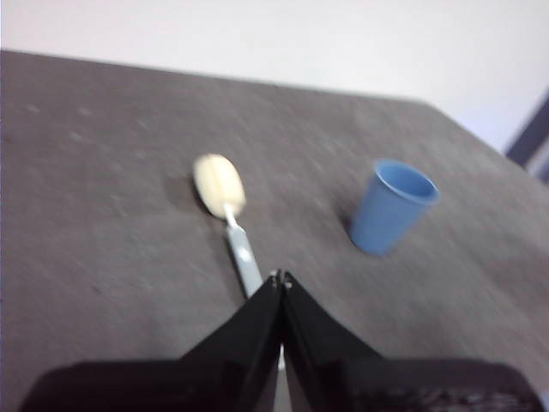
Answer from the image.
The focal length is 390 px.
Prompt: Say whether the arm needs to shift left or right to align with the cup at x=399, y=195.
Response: Right.

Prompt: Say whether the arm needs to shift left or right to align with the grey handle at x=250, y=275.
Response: Left.

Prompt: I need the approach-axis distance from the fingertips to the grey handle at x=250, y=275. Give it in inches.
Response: 9.2in.

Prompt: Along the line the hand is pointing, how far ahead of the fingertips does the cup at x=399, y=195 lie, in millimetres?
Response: 312mm.

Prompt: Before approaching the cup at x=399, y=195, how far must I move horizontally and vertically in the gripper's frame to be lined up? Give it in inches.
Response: Right: 5.4in / down: 2.9in.

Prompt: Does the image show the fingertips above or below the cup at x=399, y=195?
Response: Below.

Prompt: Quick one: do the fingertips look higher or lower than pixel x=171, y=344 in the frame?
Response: Higher.

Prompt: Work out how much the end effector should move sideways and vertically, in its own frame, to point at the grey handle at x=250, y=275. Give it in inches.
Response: Left: 1.2in / down: 5.3in.

